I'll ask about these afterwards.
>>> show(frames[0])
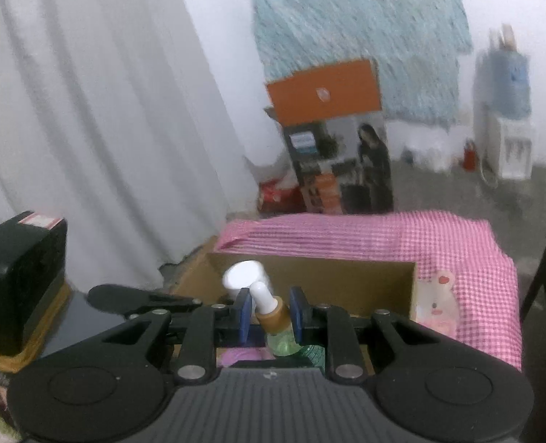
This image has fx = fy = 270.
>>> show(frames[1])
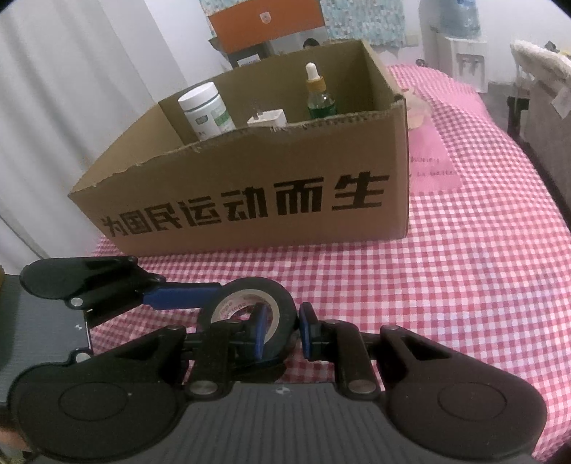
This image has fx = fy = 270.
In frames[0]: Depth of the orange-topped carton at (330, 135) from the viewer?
103.5 cm

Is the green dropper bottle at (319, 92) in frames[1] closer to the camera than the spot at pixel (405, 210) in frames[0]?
yes

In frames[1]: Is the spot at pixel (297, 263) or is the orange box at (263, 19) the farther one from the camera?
the orange box at (263, 19)

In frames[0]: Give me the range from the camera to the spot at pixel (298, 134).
107.3 cm

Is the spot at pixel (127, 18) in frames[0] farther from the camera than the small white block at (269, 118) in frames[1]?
yes

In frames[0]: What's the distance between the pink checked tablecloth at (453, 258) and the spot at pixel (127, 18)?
156.3 cm

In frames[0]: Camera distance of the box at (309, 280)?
34.3 cm

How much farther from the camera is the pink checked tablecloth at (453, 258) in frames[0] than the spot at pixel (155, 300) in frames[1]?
21.1 cm

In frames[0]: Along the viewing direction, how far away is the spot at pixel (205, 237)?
148.8 cm

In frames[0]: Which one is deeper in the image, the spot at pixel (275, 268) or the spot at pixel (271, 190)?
the spot at pixel (271, 190)

